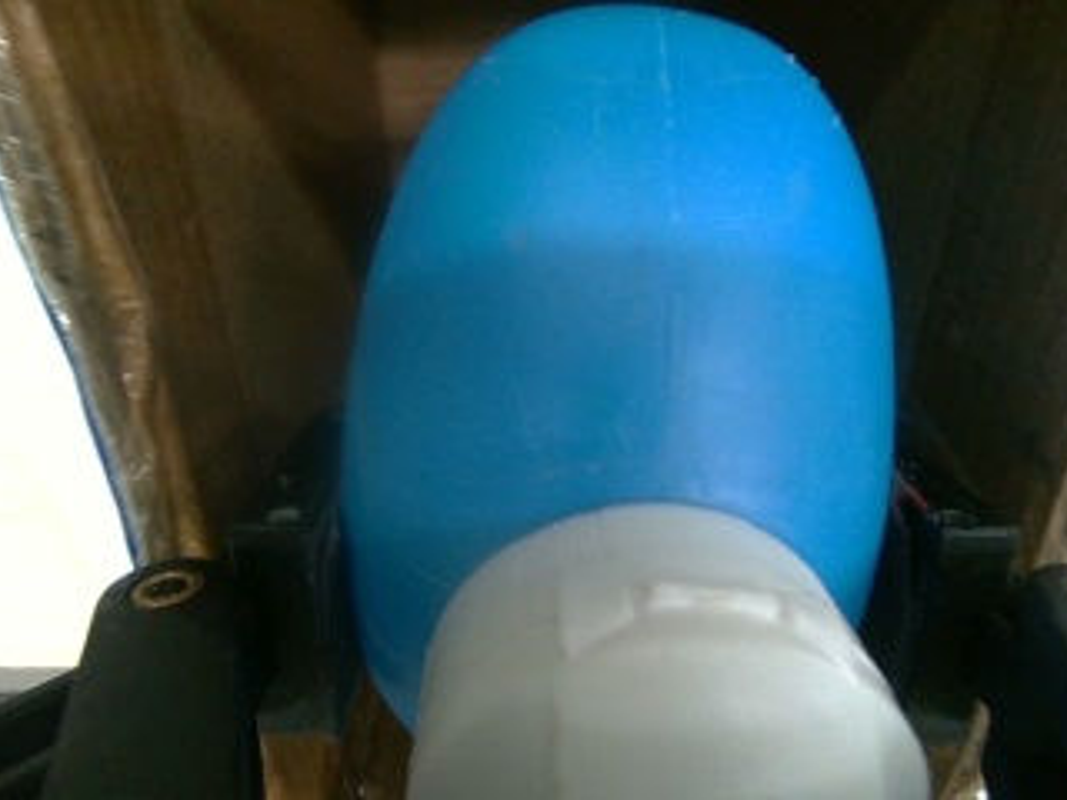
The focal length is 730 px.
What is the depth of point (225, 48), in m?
0.078
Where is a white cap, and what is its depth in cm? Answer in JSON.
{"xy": [665, 665], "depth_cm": 5.1}
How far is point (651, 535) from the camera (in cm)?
6.2
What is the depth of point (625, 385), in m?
0.065
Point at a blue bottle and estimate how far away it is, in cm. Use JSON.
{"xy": [625, 315], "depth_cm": 6.5}
